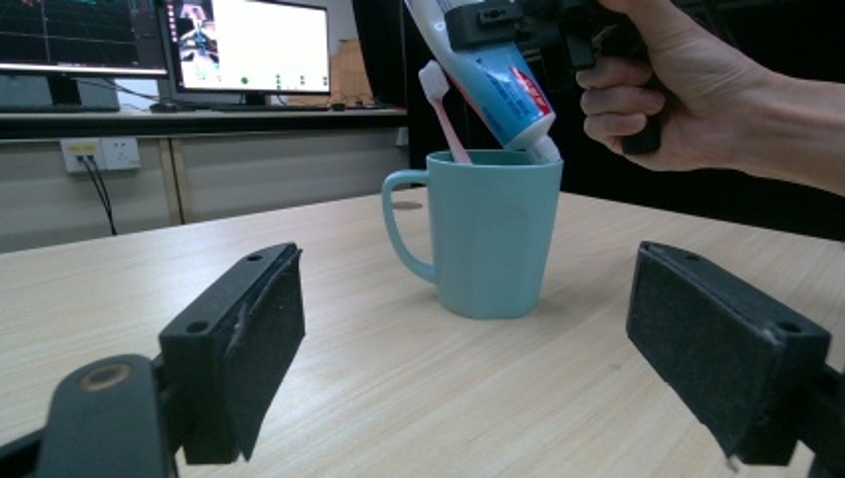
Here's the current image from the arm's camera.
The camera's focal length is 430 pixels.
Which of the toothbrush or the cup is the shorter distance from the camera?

cup

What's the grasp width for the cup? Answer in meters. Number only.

0.11

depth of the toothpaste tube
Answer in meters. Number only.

0.25

